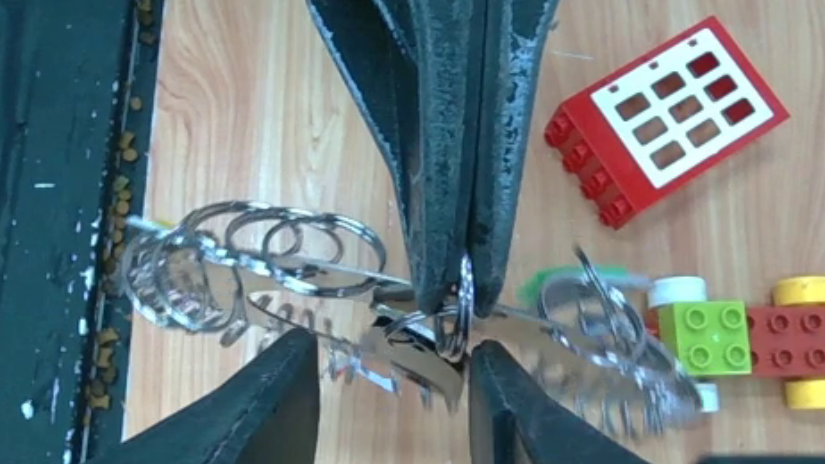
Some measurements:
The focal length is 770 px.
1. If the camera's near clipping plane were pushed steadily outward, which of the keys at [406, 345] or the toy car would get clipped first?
The keys.
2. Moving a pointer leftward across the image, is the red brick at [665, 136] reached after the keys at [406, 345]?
No.
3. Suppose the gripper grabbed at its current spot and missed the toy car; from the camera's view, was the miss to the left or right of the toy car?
Left.
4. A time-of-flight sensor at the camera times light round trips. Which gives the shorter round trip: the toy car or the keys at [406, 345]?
The keys.
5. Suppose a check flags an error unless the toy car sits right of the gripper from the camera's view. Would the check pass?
Yes.
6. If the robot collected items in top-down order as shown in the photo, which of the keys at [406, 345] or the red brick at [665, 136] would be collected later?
The keys.
